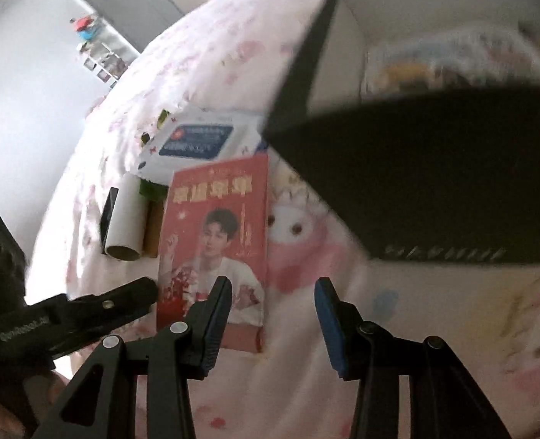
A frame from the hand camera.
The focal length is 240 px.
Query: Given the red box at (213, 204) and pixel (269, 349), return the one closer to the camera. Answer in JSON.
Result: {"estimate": "pixel (269, 349)"}
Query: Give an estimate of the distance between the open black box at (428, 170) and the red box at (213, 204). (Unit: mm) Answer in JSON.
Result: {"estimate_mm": 139}
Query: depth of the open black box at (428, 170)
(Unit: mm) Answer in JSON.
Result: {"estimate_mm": 55}
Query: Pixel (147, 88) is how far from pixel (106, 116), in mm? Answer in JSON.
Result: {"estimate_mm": 264}
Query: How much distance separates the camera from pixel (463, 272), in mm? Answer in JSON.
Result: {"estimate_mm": 98}
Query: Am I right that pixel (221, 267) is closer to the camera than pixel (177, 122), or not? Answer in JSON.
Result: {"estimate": true}
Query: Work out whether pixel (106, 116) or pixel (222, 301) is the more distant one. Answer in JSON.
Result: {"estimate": "pixel (106, 116)"}
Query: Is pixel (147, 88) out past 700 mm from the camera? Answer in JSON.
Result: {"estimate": false}
